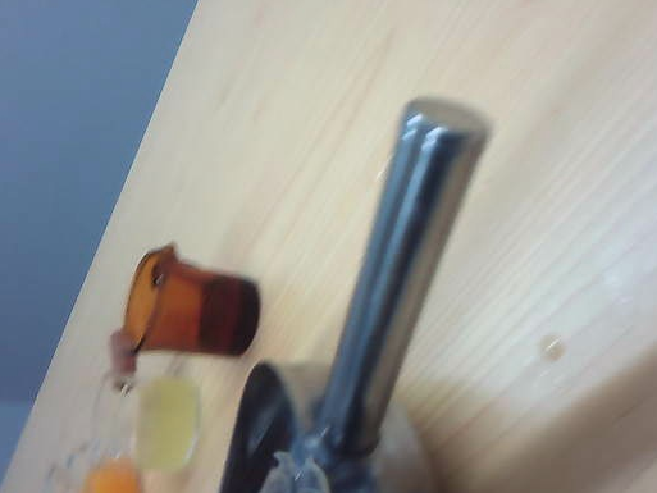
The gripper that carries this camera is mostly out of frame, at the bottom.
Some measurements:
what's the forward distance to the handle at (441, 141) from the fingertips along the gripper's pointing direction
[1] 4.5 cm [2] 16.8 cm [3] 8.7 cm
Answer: [1]
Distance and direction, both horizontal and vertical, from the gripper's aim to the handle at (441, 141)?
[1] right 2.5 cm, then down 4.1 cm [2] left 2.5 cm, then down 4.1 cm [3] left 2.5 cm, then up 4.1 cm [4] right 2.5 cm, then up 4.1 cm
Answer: [4]
